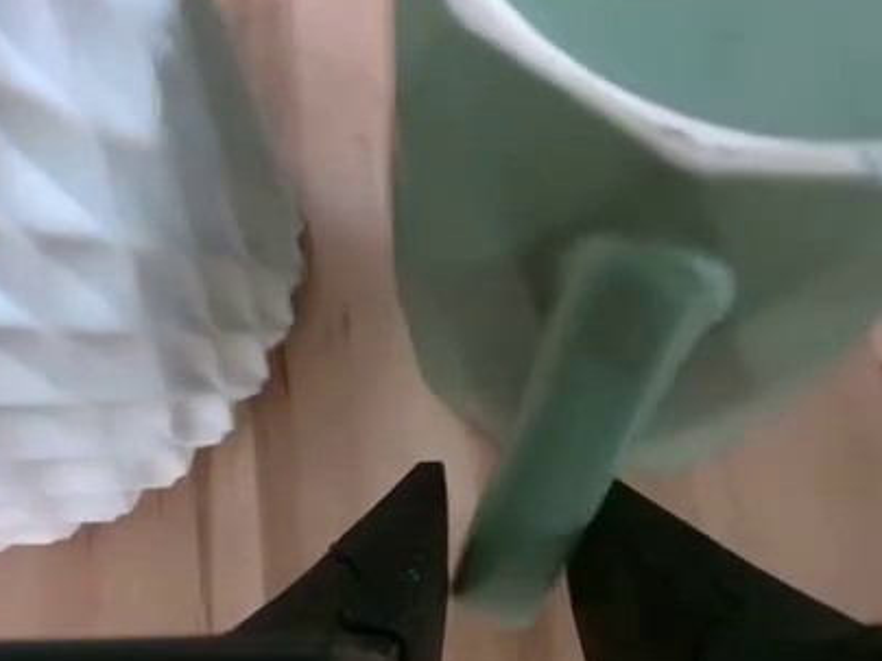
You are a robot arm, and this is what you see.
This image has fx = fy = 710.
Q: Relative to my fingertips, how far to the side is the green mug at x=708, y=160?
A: Right: 10 mm.
